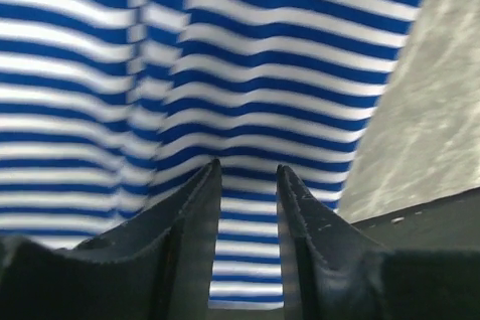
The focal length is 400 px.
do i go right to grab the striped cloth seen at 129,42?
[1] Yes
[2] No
[2]
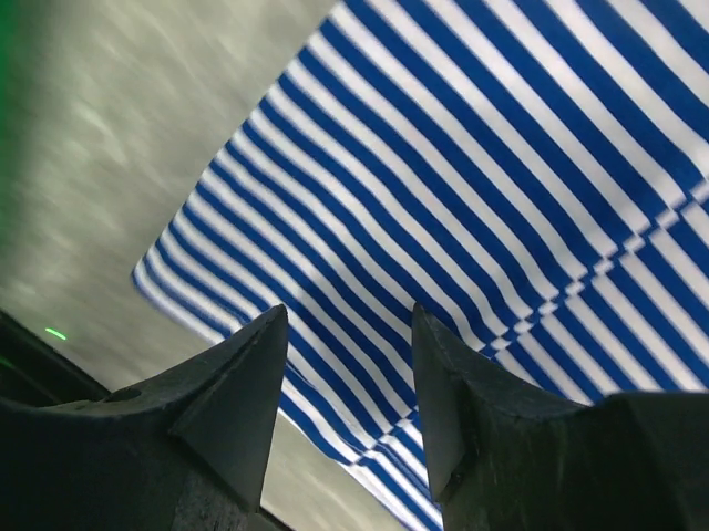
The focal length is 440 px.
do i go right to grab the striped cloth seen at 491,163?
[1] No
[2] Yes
[2]
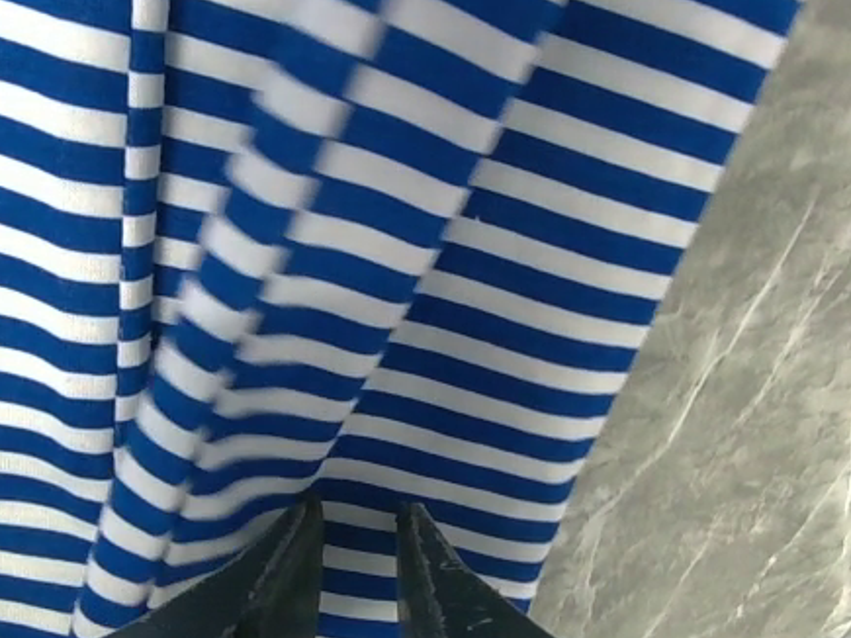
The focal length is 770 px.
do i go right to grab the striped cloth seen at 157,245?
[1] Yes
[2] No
[2]
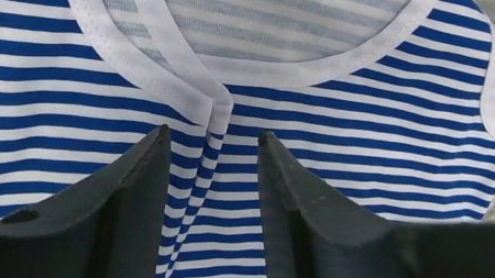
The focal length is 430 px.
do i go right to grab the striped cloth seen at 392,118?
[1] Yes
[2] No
[1]
